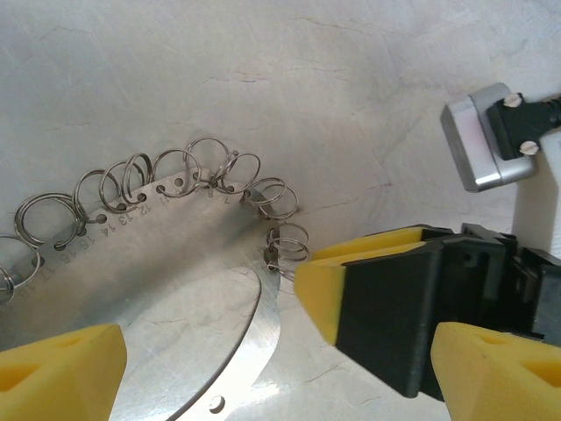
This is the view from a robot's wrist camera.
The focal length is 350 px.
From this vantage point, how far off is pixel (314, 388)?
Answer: Pixel (314, 388) sits about 20.6 centimetres away.
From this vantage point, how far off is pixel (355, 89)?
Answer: Pixel (355, 89) sits about 23.9 centimetres away.
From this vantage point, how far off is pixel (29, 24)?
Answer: Pixel (29, 24) sits about 14.2 centimetres away.
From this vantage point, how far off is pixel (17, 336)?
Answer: Pixel (17, 336) sits about 13.3 centimetres away.
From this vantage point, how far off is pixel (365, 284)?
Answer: Pixel (365, 284) sits about 13.6 centimetres away.
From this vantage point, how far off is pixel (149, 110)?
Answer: Pixel (149, 110) sits about 16.6 centimetres away.
